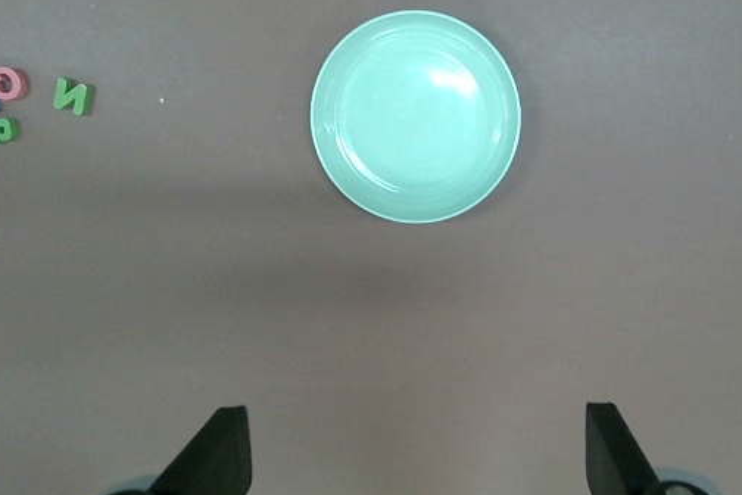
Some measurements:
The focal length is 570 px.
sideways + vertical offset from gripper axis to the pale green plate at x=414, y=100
0.025 m to the left, 0.116 m up
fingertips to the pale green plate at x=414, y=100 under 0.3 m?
No
